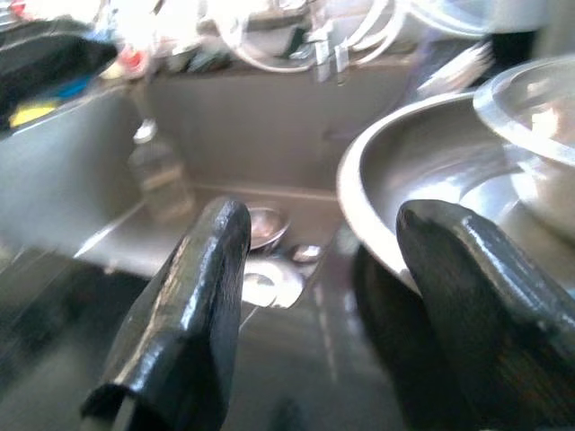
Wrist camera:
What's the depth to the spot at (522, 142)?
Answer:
11.6 cm
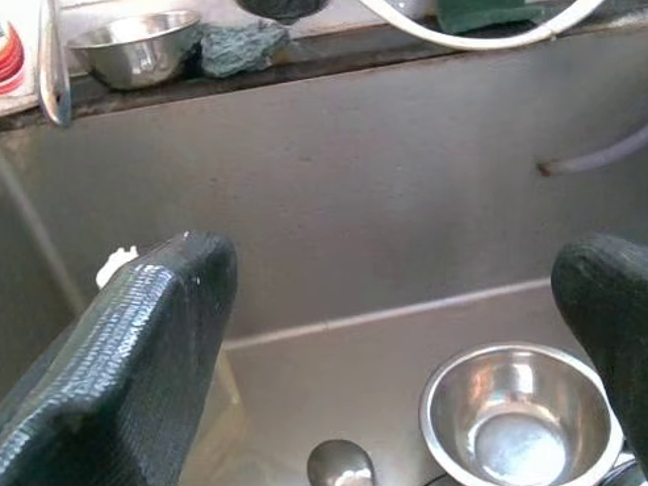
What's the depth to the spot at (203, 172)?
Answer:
36.6 cm
